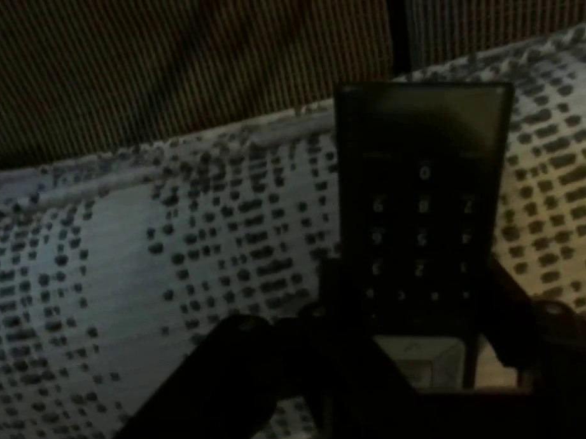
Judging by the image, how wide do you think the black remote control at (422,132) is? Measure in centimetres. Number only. 4.5
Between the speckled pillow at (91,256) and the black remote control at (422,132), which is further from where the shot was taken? speckled pillow
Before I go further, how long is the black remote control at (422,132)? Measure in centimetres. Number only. 7.8
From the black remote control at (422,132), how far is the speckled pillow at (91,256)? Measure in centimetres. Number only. 15.2
